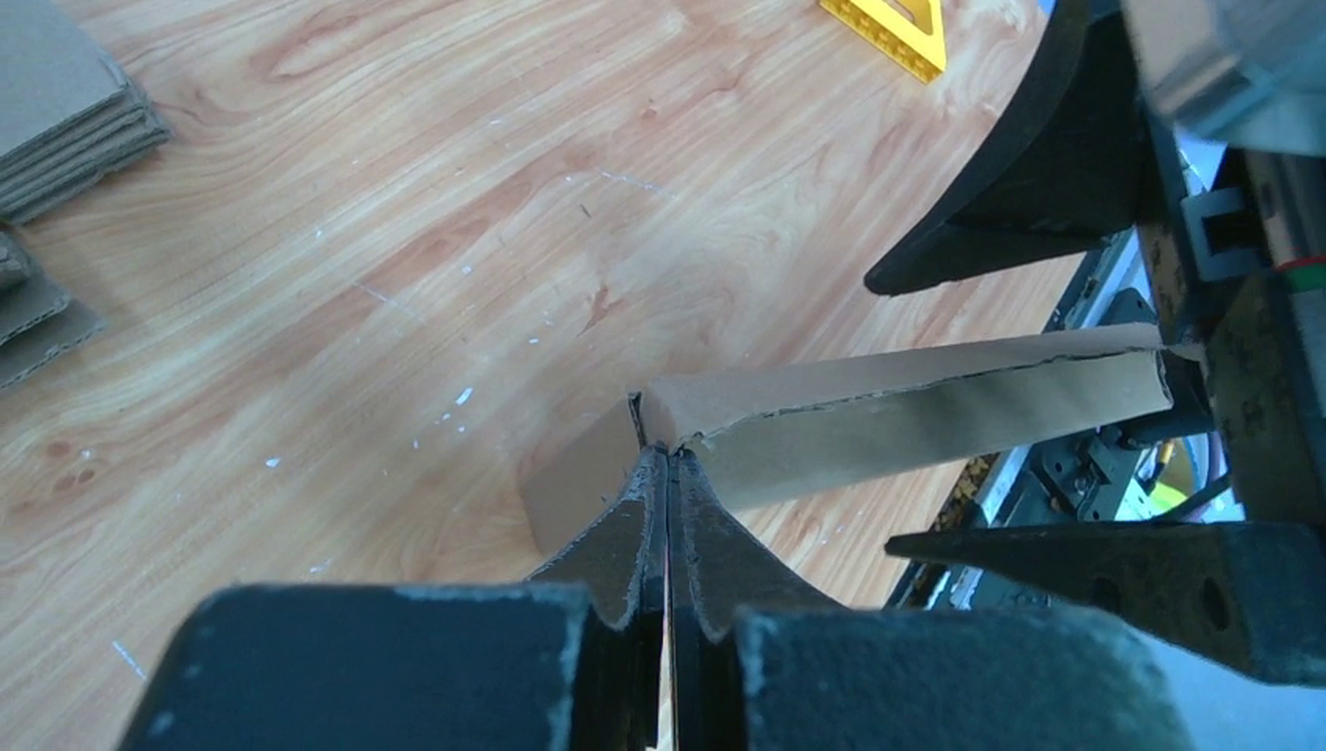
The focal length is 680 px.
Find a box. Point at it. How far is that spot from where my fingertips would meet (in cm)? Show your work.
Where the fingertips would meet: at (668, 461), depth ~ 14.9 cm
Box: at (793, 431), depth ~ 16.7 cm
Forward = object depth - fingertip depth = 16.7 - 14.9 = 1.8 cm
Right of the fingertips ~ 3.1 cm
Down from the fingertips ~ -0.5 cm
Straight-line distance = sqrt(forward**2 + right**2 + down**2) = sqrt(1.8**2 + 3.1**2 + (-0.5)**2) = 3.6 cm
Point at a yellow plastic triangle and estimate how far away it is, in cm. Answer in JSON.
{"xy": [909, 39], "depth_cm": 43.8}
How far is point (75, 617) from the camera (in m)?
0.201
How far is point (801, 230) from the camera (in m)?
0.372
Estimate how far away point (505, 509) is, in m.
0.265
